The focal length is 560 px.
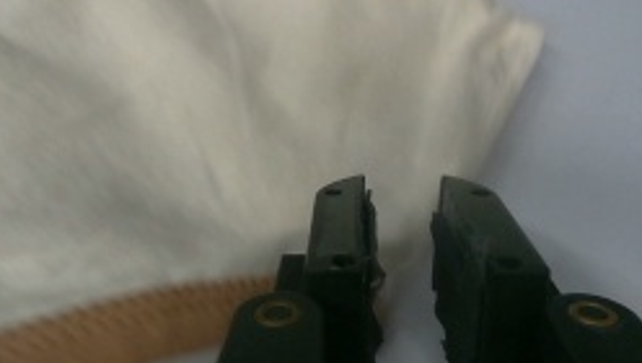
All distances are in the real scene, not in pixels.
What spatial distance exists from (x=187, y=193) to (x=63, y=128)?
3.3 centimetres

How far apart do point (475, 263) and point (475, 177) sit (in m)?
0.047

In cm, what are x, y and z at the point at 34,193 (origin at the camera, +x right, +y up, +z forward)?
(-6.0, -0.3, 12.1)

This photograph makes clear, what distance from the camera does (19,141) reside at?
12.6 centimetres

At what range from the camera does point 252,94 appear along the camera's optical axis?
136mm

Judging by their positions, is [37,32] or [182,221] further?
[37,32]

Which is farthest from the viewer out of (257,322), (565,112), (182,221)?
(565,112)

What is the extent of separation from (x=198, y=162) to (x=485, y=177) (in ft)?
0.213

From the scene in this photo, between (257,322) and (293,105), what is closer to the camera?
(257,322)

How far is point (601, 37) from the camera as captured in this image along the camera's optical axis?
15.1 centimetres

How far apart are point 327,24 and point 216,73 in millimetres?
30

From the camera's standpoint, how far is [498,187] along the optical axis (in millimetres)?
131

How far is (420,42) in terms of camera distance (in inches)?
5.44

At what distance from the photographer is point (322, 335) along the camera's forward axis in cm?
6.9

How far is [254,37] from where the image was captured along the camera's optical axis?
0.143 m

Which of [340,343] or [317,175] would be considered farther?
[317,175]

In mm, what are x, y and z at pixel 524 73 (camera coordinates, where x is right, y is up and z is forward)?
(52, 27, 141)

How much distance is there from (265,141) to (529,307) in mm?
75

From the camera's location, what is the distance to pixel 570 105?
0.143 meters

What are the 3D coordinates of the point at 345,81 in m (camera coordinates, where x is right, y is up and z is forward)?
(0.006, 0.024, 0.135)

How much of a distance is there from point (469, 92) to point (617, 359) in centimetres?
8.1

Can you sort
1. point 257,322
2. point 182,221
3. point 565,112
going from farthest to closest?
point 565,112 > point 182,221 > point 257,322

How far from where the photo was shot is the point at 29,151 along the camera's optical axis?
0.411ft
